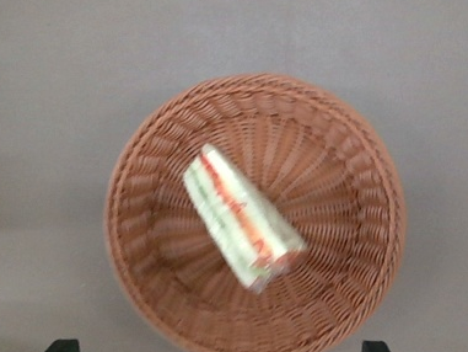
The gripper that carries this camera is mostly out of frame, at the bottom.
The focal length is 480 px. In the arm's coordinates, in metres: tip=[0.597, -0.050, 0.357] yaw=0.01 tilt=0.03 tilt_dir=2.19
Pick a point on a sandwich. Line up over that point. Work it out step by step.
Sandwich: at (238, 219)
Going straight down, the gripper lands at: (249, 214)
Gap right in the picture: about -0.009 m
Gap up in the picture: about -0.005 m
Picture right, in the arm's axes = (cos(yaw), sin(yaw)) = (cos(0.01), sin(0.01)) = (1.000, 0.010)
Picture up, in the arm's axes = (-sin(yaw), cos(yaw)) = (-0.010, 1.000)
Move = gap right * picture right + gap up * picture up = -0.009 * (1.000, 0.010) + (-0.005) * (-0.010, 1.000) = (-0.009, -0.005) m
Target = tip + move = (0.597, -0.050) + (-0.009, -0.005) = (0.588, -0.055) m
Distance to move = sqrt((-0.009)^2 + (-0.005)^2) = 0.010 m
Lined up before the move (within 0.02 m)? 0.010 < 0.02, so yes
